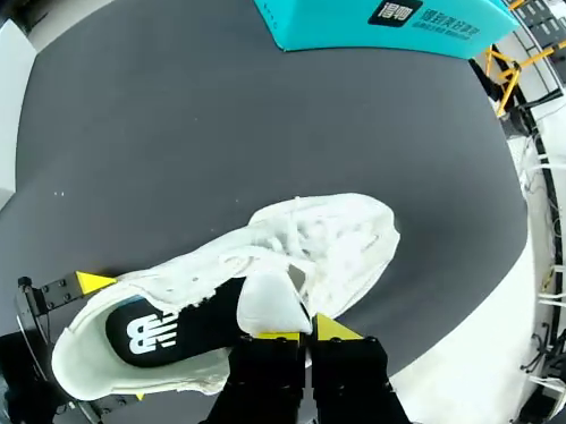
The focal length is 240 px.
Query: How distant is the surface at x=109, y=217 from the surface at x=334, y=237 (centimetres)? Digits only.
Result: 21.3
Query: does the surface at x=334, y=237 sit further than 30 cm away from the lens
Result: No.
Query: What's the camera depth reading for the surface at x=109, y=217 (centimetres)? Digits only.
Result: 19.5
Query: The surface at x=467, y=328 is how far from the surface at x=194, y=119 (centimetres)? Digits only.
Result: 177.8
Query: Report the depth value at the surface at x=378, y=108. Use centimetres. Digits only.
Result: 24.7
